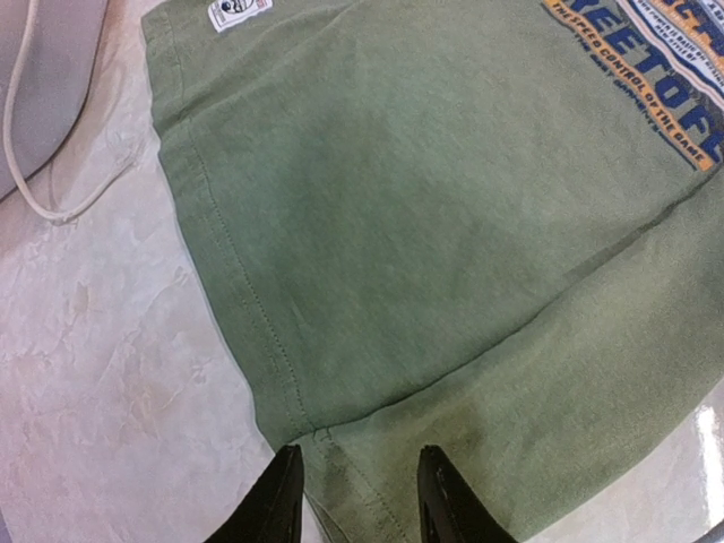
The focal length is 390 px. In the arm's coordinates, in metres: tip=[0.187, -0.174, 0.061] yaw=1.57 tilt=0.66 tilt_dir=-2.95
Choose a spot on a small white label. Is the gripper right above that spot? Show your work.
Small white label: pixel (227, 14)
Spot straight below the gripper: (380, 425)
Gap right in the picture ≈ -0.100 m
Gap up in the picture ≈ 0.248 m
Picture right, in the arm's axes = (cos(yaw), sin(yaw)) = (cos(1.57), sin(1.57)) = (0.001, 1.000)
Picture up, in the arm's axes = (-sin(yaw), cos(yaw)) = (-1.000, 0.001)
Move = gap right × picture right + gap up × picture up = -0.100 × (0.001, 1.000) + 0.248 × (-1.000, 0.001) = (-0.248, -0.100) m
New position = tip + move = (0.187, -0.174) + (-0.248, -0.100) = (-0.061, -0.274) m
Distance to move = √((-0.248)² + (-0.100)²) = 0.267 m
Lined up (within 0.02 m)? 0.267 ≥ 0.02, so no
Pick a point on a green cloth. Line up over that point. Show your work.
Green cloth: pixel (444, 255)
Spot straight below the gripper: (380, 425)
Gap right in the picture ≈ 0.027 m
Gap up in the picture ≈ 0.070 m
Picture right, in the arm's axes = (cos(yaw), sin(yaw)) = (cos(1.57), sin(1.57)) = (0.001, 1.000)
Picture up, in the arm's axes = (-sin(yaw), cos(yaw)) = (-1.000, 0.001)
Move = gap right × picture right + gap up × picture up = 0.027 × (0.001, 1.000) + 0.070 × (-1.000, 0.001) = (-0.070, 0.027) m
New position = tip + move = (0.187, -0.174) + (-0.070, 0.027) = (0.117, -0.147) m
Distance to move = √((-0.070)² + 0.027²) = 0.075 m
Already lined up (within 0.02 m)? 0.075 ≥ 0.02, so no
